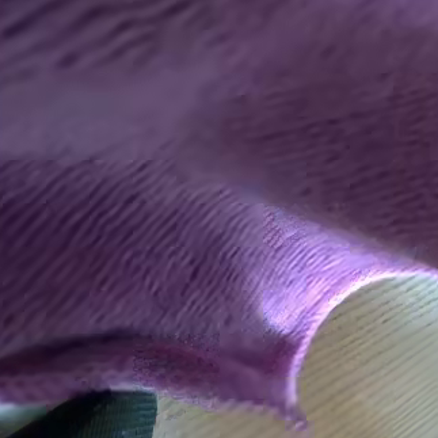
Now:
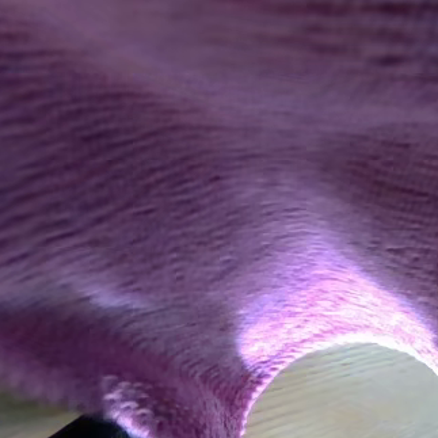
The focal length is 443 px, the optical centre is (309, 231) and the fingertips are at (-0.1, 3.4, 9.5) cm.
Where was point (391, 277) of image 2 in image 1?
[320, 217]
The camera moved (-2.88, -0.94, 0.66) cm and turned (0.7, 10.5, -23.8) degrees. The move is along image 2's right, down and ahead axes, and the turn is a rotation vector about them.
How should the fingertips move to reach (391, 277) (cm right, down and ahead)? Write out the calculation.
Match in image 1: (320, 217)
Lens distortion: small
With the camera's turn undone = (320, 217) rotated by (-0.7, -10.5, 23.8) degrees = (244, 211)
Disparity in x = 244 - 391 = -147 px
Pixels from centre = 244 - 309 = -65 px
Depth = (focal length * move right - pixels from centre * move ahead) / disparity = (443 * (-2.88) - (-65) * 0.66) / (-147) = (-1275.84 - (-42.9)) / (-147) = -1232.94 / (-147) = 8.4 cm
Right of the camera = (x - centre x) * depth / focal length = (391 - 309) * 8.4 / 443 = 1.6 cm
Down from the camera = (y - centre y) * depth / focal length = (277 - 231) * 8.4 / 443 = 0.9 cm
From the fingertips = (right, down, depth) - fingertips = (1.6, 0.9, 8.4) - (-0.1, 3.4, 9.5) = (1.7, -2.5, -1.1) cm
Would closing now pinch that exact spot? no
